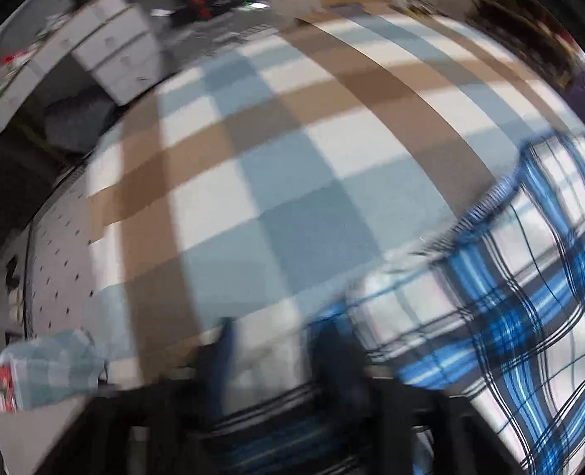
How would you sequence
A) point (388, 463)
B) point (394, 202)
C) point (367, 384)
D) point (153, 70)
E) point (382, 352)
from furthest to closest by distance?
point (153, 70) → point (394, 202) → point (382, 352) → point (367, 384) → point (388, 463)

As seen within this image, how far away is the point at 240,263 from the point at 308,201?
66 mm

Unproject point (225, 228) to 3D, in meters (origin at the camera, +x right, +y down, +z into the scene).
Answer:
(-0.051, -0.007, 0.193)

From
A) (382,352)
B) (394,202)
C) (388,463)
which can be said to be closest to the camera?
(388,463)

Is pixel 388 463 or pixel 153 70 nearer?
pixel 388 463

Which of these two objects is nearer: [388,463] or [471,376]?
[388,463]

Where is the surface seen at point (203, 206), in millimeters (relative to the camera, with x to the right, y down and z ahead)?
(-74, -27, 206)

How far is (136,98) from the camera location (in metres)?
0.988

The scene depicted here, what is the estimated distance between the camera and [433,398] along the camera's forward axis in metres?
0.065

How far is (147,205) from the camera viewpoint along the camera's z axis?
0.722 feet

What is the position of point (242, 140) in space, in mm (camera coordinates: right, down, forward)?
(-45, -90, 226)

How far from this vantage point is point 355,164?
0.636 feet

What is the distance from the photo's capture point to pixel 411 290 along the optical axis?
11.5cm

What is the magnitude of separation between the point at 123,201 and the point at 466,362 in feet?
1.034

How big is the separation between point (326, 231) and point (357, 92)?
15.8 cm

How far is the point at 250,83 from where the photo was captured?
0.859 ft

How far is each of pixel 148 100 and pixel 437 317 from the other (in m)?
0.426

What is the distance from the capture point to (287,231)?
18.1cm

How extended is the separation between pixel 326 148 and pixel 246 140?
0.074 m

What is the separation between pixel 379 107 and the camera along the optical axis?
21.3 cm

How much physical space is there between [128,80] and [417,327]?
1388 mm

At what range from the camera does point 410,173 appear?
18.1 centimetres

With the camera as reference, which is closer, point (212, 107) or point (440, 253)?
point (440, 253)
